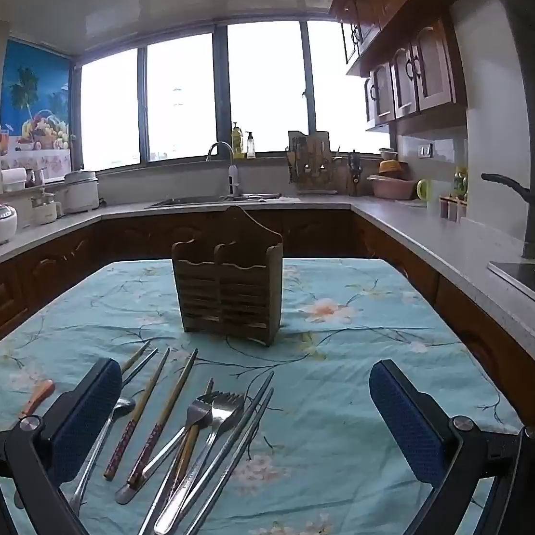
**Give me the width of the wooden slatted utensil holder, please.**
14.6 cm

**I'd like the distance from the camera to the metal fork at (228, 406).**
28.3 cm

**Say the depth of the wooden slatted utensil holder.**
37.5 cm

